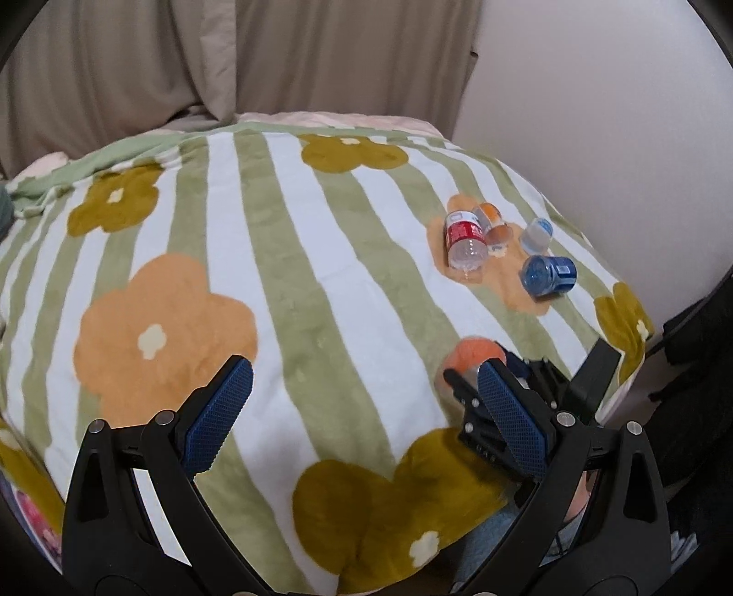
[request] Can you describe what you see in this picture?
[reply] I see a bed with a green-and-white striped, flower-patterned cover, a few bottles and cups lying near its right side, curtains behind it, and dark gripper fingers in the foreground.
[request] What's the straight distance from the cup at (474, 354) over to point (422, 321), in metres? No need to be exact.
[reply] 0.10 m
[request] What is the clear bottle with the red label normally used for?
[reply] It is normally used for holding a drink.
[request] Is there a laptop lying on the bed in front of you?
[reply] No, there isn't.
